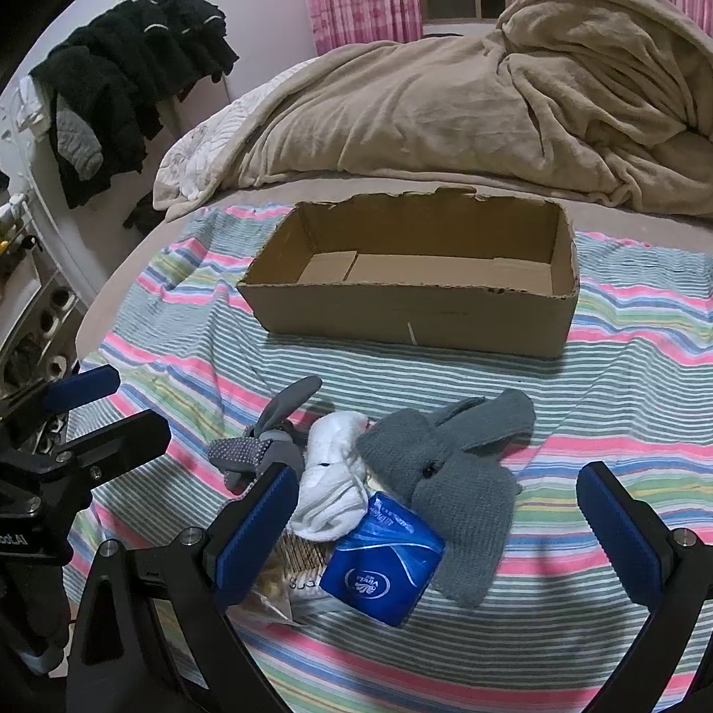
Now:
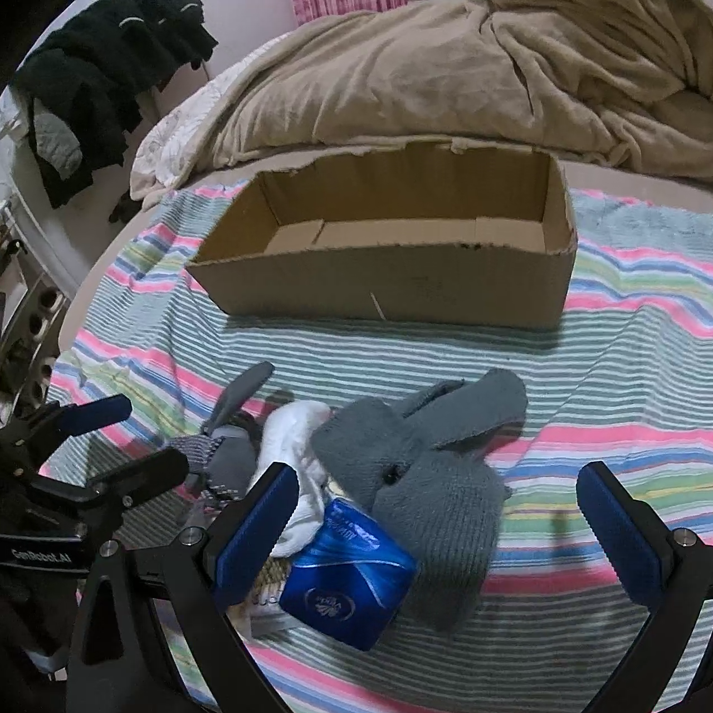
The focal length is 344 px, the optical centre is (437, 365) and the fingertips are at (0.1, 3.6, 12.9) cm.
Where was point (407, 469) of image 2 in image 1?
[441, 466]
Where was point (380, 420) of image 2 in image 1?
[419, 426]
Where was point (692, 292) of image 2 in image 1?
[679, 325]
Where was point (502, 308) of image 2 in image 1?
[516, 340]
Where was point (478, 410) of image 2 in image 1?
[496, 421]
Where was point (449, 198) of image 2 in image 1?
[470, 239]
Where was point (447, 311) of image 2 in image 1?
[470, 340]
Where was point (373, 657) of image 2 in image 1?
[399, 633]
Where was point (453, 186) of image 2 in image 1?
[474, 229]
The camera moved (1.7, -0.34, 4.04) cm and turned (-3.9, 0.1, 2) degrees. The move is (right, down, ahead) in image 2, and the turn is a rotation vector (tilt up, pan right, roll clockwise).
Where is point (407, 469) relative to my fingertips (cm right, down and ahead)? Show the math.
Match in image 1: (441, 466)
Lens distortion: too large to triangulate
Depth by eye ≈ 14.3 cm
Right of the camera ≈ -1.3 cm
Down from the camera ≈ 4.5 cm
From the fingertips = (right, down, depth) - fingertips = (-1.3, 4.5, 14.3) - (0.1, 3.6, 12.9) = (-1.4, 0.9, 1.4) cm
Between the fingers? maybe
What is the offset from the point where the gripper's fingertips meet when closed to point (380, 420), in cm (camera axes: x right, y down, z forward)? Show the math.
Match in image 1: (419, 426)
Lens distortion: small
Without the rotation = (419, 426) rotated by (3.9, -0.1, -2) degrees = (420, 403)
Disparity in x = 420 - 380 = 40 px
Pixels from centre = 420 - 437 = -17 px
Depth = (focal length × move right - pixels from centre × move ahead) / disparity = (344 × 1.7 - (-17) × 4.04) / 40 = (584.8 - (-68.68)) / 40 = 653.48 / 40 = 16.3 cm
Right of the camera = (x - centre x) × depth / focal length = (380 - 437) × 16.3 / 344 = -2.7 cm
Down from the camera = (y - centre y) × depth / focal length = (420 - 365) × 16.3 / 344 = 2.6 cm
From the fingertips = (right, down, depth) - fingertips = (-2.7, 2.6, 16.3) - (0.1, 3.6, 12.9) = (-2.8, -1.0, 3.4) cm
Between the fingers? no
